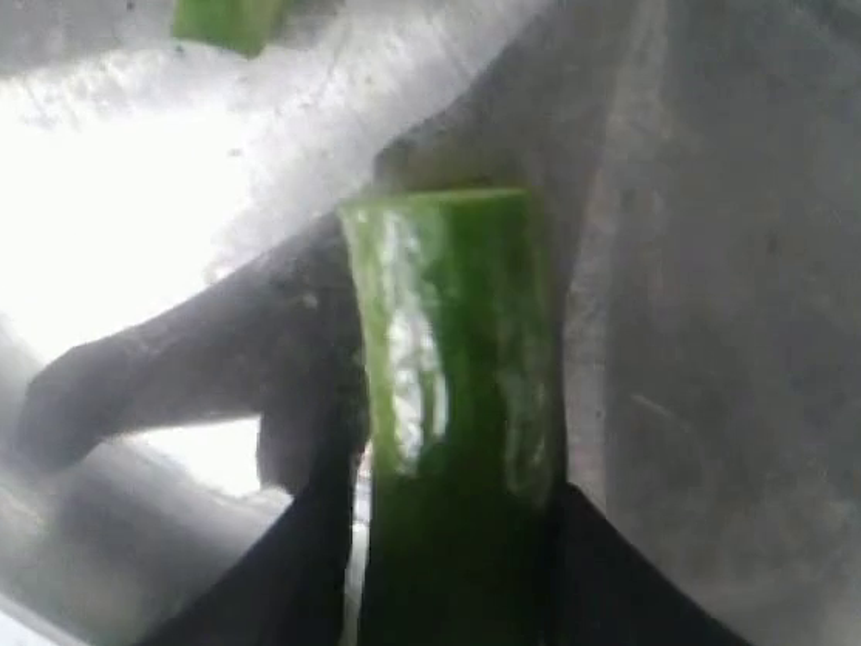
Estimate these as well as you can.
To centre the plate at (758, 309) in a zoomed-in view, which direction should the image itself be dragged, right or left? left
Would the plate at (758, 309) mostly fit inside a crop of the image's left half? no
